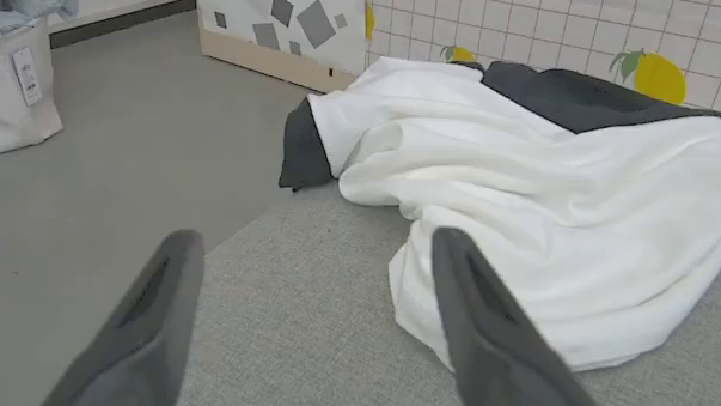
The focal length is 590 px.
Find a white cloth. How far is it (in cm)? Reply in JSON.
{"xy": [600, 211], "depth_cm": 30.3}
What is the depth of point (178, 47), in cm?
179.8
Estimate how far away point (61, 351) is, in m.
0.796
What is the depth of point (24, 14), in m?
1.169
